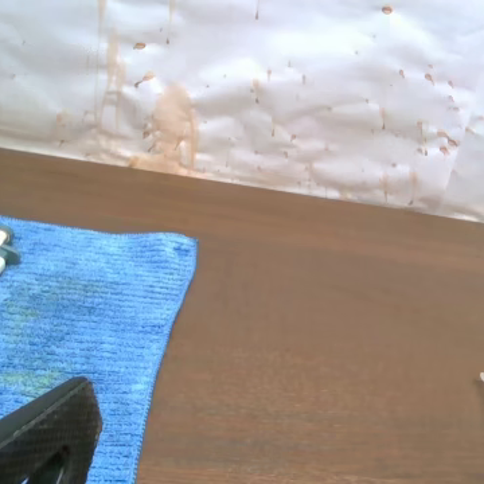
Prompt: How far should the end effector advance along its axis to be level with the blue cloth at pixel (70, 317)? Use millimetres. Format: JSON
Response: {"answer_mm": 189}

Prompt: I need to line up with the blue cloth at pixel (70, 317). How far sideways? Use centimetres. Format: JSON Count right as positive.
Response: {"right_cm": -17}

